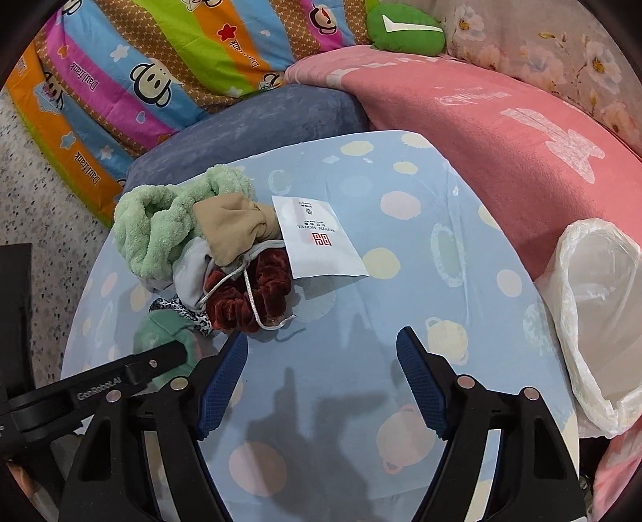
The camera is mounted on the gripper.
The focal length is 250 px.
How much distance separates the camera from the pink blanket near x=501, y=133 (metres)? Reply in plain English.
About 0.271 metres from the camera.
Tell me how much more distant the white paper packet near x=321, y=240 is than the scrunchie near x=273, y=284. [metres] Reply in plain English.
By about 0.033 metres.
Which of the point at x=189, y=171 and the blue-grey cushion near x=261, y=120 is at the greater distance from the camera? Reply in plain English.
Looks like the blue-grey cushion near x=261, y=120.
So how much further back is the point at x=273, y=163 than the point at x=191, y=446, then (metres)? Reply in plain English.
The point at x=273, y=163 is 0.315 metres farther back.
